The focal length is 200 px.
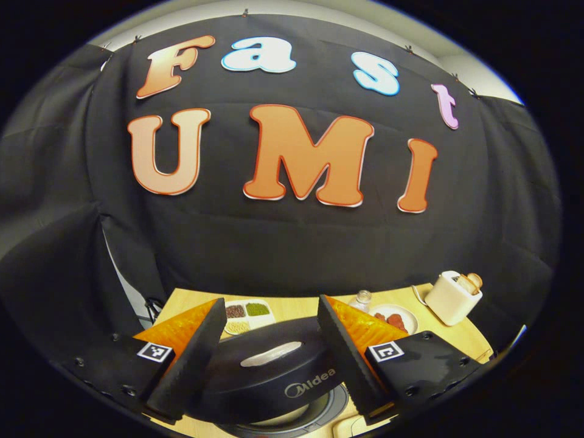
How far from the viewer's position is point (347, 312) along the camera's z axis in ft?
0.384

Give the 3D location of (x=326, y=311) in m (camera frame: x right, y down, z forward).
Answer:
(0.027, 0.075, 0.125)

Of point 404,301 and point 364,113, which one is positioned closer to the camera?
point 364,113

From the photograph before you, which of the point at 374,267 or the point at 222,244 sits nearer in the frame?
the point at 222,244

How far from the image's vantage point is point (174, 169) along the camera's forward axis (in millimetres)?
417

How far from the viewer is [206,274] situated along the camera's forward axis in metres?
0.534

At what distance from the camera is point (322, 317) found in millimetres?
132

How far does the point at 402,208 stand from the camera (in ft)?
1.811

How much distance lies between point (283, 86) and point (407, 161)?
42.9 cm

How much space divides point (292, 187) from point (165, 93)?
1.519 feet

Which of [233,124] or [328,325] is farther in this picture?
[233,124]

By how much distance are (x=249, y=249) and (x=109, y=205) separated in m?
0.525

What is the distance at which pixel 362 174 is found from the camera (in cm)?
49.1

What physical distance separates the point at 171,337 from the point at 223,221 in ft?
1.417

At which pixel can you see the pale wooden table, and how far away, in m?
(298, 305), 0.556 m

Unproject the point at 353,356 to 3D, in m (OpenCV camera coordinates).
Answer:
(0.033, 0.075, 0.069)

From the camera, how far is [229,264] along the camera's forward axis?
53.1 centimetres

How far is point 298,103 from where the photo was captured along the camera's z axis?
40.4cm
